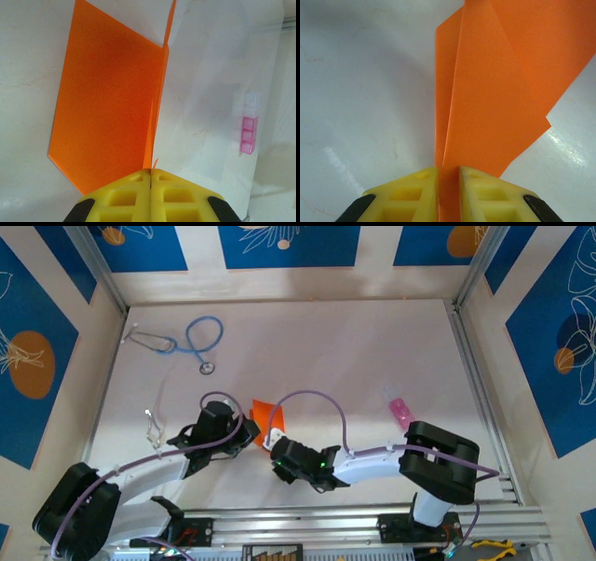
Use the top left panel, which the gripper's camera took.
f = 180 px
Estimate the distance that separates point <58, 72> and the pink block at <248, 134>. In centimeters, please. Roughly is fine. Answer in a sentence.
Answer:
It comes to 42 cm.
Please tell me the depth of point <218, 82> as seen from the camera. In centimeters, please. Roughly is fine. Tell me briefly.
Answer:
Looks like 28 cm.
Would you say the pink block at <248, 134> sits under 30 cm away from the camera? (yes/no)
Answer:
no
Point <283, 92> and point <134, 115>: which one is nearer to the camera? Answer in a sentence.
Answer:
Point <134, 115> is nearer the lens.
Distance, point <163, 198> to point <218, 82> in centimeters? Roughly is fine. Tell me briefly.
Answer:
Close to 25 cm.
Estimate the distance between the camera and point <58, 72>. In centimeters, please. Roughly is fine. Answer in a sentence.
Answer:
Its depth is about 11 cm.
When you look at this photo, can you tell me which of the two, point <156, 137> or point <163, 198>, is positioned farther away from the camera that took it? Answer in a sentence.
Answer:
Point <156, 137> is further.
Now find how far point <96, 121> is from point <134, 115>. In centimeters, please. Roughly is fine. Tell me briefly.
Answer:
roughly 4 cm
